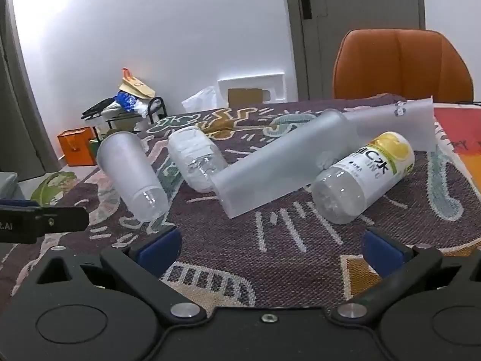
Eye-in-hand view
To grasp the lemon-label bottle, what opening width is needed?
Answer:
0.057 m.
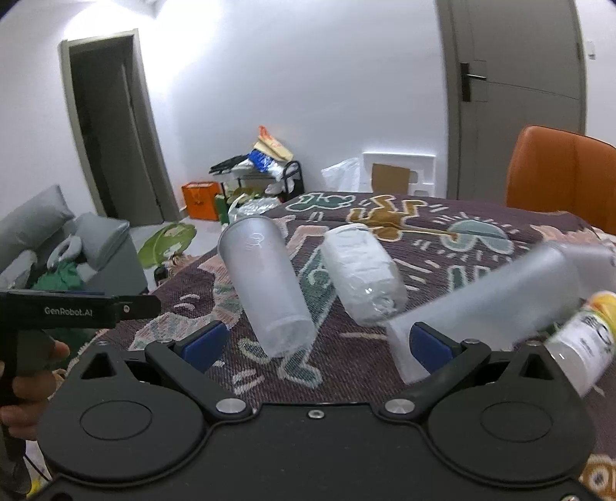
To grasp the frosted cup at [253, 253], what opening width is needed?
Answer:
0.062 m.
